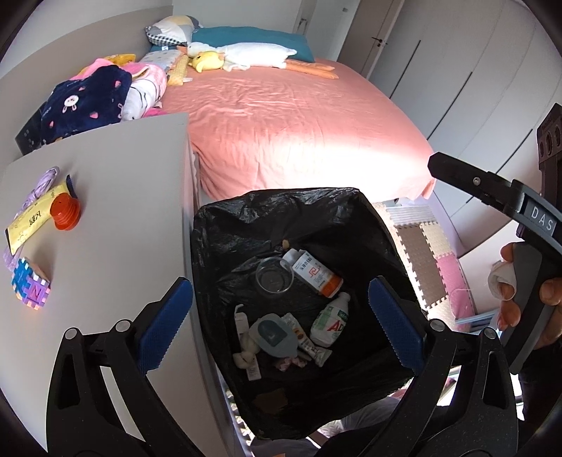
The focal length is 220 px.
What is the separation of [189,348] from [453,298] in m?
1.667

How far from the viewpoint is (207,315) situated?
0.248 meters

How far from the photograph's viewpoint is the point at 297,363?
0.395 metres

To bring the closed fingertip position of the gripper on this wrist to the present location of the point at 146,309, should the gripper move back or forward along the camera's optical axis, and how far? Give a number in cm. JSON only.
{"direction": "back", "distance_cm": 5.6}

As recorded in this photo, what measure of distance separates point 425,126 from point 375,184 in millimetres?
1309

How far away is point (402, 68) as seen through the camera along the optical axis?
1.672 m

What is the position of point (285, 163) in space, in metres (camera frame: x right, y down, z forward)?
(0.013, -0.243, 0.863)

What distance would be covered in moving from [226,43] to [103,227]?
1.657 metres

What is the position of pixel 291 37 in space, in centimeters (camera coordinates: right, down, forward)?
(8.0, -164.5, 138.4)

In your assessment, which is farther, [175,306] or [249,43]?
[249,43]

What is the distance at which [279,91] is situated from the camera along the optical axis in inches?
40.39

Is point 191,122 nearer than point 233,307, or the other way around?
point 233,307

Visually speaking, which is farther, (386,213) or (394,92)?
(394,92)

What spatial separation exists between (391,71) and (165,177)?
273.9 cm

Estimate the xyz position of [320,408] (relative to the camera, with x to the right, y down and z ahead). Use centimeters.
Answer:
(5.5, 26.6, 22.4)

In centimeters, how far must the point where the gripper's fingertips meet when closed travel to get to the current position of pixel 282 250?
39.7

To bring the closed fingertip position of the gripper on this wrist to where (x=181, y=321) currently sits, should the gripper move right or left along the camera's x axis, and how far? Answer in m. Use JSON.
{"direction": "left", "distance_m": 0.049}

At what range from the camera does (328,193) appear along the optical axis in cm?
39.2

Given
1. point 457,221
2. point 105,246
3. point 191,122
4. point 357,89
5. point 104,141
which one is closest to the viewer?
point 105,246

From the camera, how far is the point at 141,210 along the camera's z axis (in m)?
0.206

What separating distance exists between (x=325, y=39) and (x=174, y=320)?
172.38 inches

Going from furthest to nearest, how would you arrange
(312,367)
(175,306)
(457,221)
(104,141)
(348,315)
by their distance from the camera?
(457,221)
(348,315)
(312,367)
(104,141)
(175,306)

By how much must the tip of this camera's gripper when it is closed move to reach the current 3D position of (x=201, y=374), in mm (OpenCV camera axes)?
(-68, 93, 11)

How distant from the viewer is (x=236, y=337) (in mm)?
400

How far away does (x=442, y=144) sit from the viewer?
1524mm

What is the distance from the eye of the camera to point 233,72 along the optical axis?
1.075 m

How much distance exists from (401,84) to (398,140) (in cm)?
147.6
